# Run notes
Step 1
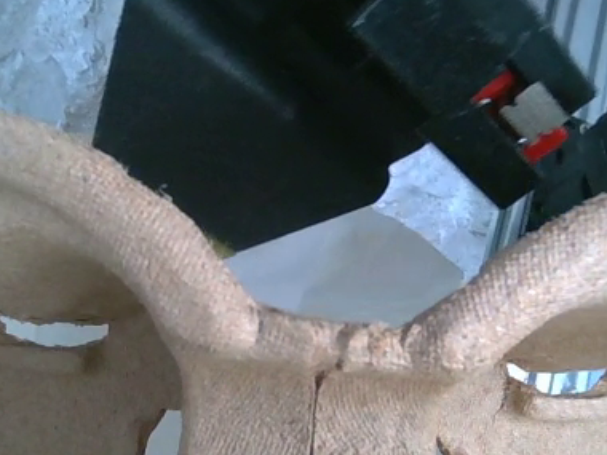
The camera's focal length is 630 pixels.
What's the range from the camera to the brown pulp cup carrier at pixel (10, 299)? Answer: Estimated at 8.9 cm.
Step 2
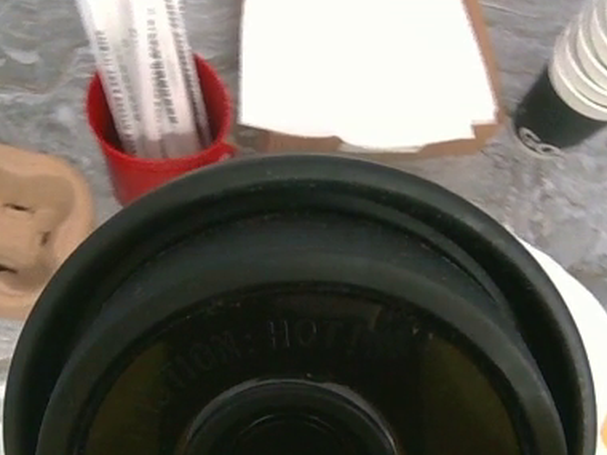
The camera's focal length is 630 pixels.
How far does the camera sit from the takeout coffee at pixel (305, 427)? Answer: It's 7.8 cm away.
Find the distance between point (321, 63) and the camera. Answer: I'd estimate 55.2 cm.
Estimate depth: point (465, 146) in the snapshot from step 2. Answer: That's 57.8 cm.
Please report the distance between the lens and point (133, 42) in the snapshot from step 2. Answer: I'd estimate 41.7 cm.
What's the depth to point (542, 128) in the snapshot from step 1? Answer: Estimated at 9.6 cm.
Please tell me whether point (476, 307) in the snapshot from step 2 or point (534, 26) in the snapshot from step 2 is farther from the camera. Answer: Point (534, 26) in the snapshot from step 2 is the farther one.
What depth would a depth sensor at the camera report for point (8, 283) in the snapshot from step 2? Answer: About 40.0 cm.
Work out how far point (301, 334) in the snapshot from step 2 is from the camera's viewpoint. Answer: The camera is 7.6 cm from point (301, 334) in the snapshot from step 2.
